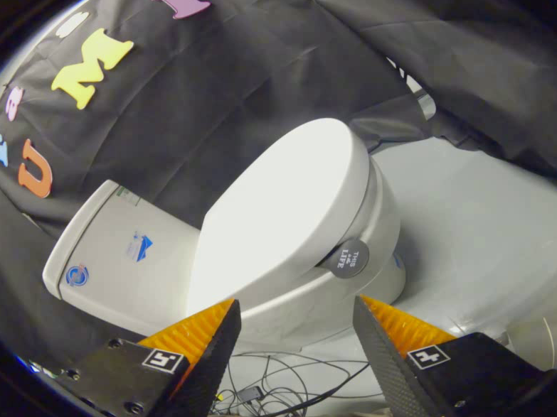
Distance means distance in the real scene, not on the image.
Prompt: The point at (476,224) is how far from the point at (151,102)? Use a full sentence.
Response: A string stretched from the point at (151,102) to the point at (476,224) would measure 49 inches.

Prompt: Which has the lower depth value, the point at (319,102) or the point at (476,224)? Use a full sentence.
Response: In this photo, of the point at (319,102) and the point at (476,224), the one closer to the camera is the point at (476,224).

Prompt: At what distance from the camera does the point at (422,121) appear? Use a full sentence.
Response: Seen from the camera, the point at (422,121) lies at a depth of 30 inches.

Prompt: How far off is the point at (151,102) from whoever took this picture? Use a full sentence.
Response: The estimated depth of the point at (151,102) from the camera is 30 inches.

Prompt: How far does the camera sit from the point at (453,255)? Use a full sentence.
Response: From where the picture was taken, the point at (453,255) is about 17 inches away.

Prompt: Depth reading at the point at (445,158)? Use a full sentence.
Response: Relative to the camera, the point at (445,158) sits at a depth of 24 inches.

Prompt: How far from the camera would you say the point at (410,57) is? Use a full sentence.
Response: The point at (410,57) sits 16 inches from the camera.

